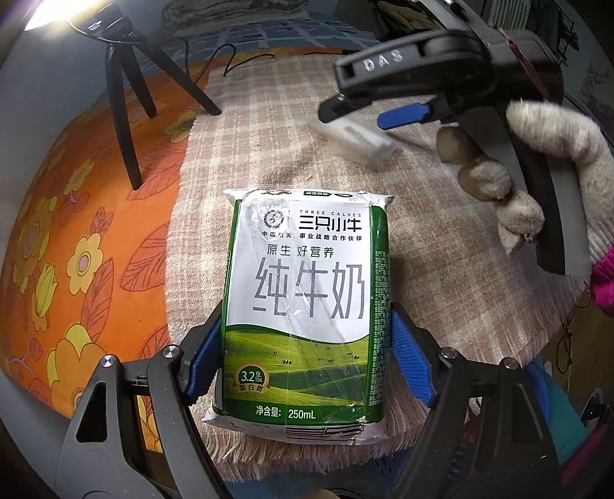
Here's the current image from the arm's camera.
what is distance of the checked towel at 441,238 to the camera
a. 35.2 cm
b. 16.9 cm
b. 16.9 cm
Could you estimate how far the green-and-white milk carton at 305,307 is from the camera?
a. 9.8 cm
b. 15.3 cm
a. 9.8 cm
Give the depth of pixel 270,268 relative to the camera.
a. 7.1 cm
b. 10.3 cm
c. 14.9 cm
b. 10.3 cm
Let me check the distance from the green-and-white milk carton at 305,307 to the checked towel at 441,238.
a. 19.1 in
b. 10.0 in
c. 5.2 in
c. 5.2 in
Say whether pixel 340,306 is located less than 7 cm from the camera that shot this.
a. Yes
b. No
b. No
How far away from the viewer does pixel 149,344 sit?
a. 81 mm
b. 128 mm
b. 128 mm
